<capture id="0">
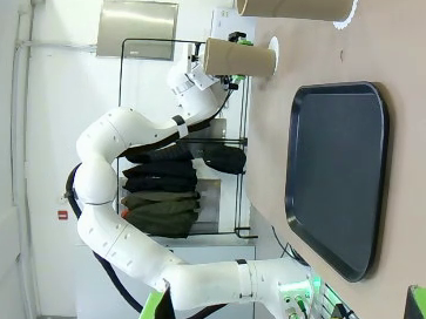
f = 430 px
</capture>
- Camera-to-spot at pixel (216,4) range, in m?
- About 4.3m.
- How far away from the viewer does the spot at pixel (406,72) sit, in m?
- About 0.4m.
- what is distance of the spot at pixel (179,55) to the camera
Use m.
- About 4.3m.
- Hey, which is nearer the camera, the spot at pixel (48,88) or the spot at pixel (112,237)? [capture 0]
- The spot at pixel (112,237).
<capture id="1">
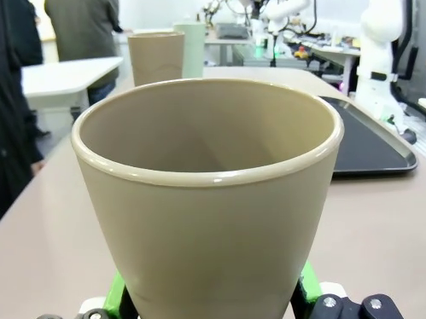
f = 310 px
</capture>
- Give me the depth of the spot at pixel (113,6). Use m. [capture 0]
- About 4.2m.
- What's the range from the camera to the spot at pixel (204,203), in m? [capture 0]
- About 4.6m.
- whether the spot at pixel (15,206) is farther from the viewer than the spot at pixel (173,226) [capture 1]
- Yes.
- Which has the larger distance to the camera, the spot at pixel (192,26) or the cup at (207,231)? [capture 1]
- The spot at pixel (192,26).
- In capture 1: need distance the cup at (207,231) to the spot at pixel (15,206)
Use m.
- About 0.3m.
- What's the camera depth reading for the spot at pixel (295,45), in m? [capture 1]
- About 2.4m.
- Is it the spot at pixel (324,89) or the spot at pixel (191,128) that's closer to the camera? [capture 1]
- The spot at pixel (191,128).
